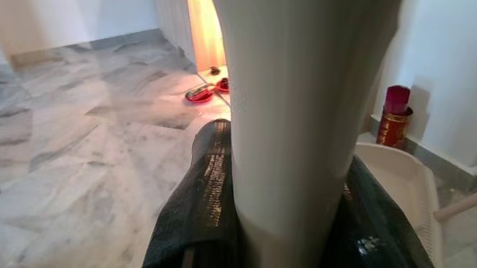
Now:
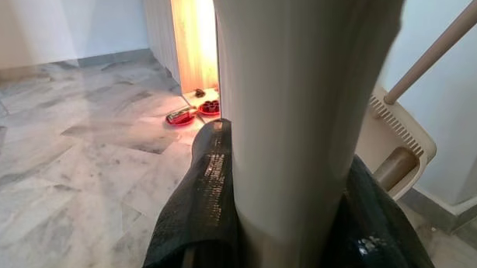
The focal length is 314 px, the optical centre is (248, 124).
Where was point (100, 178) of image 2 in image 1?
[130, 153]
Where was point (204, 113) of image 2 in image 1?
[222, 90]
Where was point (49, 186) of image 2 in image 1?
[83, 162]
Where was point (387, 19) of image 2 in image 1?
on the gripper
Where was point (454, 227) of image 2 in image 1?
[472, 187]
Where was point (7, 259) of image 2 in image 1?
[57, 227]
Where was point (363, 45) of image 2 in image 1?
on the gripper
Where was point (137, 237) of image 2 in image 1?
hidden
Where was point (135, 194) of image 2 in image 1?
[166, 167]
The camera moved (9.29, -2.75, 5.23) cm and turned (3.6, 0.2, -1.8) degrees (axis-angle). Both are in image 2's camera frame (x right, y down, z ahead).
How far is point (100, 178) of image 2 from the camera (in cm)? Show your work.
Same point in image 1: (130, 153)
Lens distortion: small
Corrected for the turn = (130, 153) rotated by (-3.6, -0.2, 1.8) degrees = (127, 169)
Disparity in x = 127 - 100 = 27 px
Pixels from centre = 127 - 248 = -121 px
Depth = (focal length * move right - pixels from centre * move ahead) / disparity = (314 * 9.29 - (-121) * 5.23) / 27 = (2917.06 - (-632.83)) / 27 = 3549.89 / 27 = 131.5 cm
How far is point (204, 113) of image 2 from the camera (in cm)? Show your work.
Same point in image 1: (222, 90)
Lens distortion: small
Corrected for the turn = (222, 90) rotated by (-3.6, -0.2, 1.8) degrees = (222, 109)
Disparity in x = 222 - 204 = 18 px
Pixels from centre = 222 - 248 = -26 px
Depth = (focal length * move right - pixels from centre * move ahead) / disparity = (314 * 9.29 - (-26) * 5.23) / 18 = (2917.06 - (-135.98)) / 18 = 3053.04 / 18 = 169.6 cm
